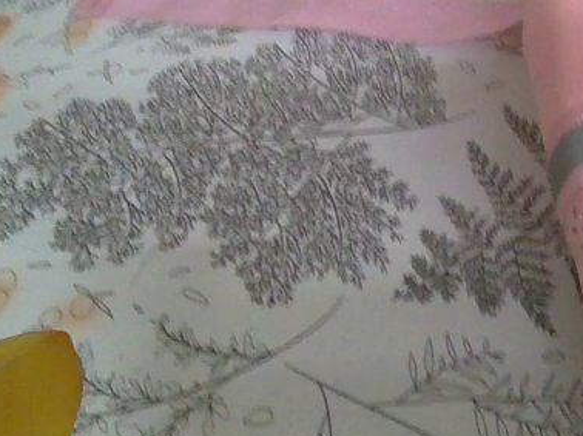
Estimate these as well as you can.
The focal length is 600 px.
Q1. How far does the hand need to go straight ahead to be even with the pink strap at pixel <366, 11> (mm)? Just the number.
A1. 156

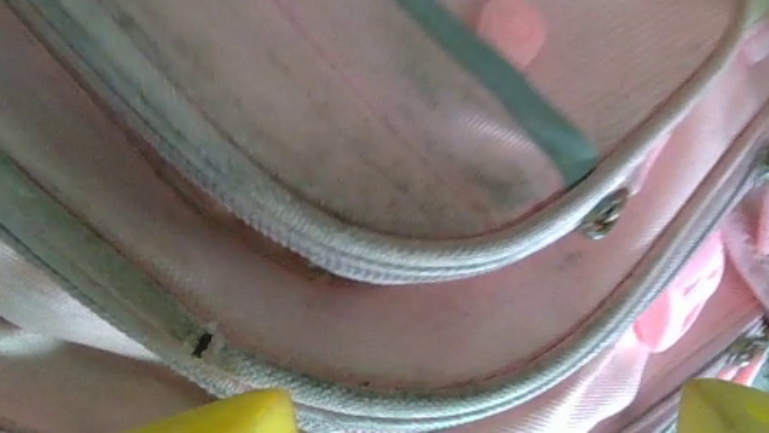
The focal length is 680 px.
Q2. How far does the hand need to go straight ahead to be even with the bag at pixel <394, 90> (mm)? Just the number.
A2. 45

